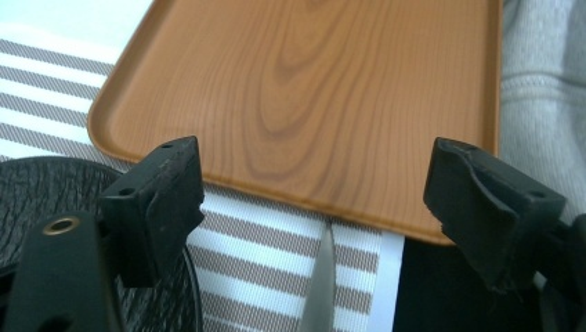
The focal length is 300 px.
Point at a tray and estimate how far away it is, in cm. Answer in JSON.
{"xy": [315, 89], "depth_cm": 21.8}
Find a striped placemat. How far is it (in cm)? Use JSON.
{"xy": [253, 244], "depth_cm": 18.3}
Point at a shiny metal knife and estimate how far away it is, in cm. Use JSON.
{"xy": [318, 310], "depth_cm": 16.8}
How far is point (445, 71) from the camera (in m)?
0.22
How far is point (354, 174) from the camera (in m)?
0.19
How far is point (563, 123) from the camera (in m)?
0.22
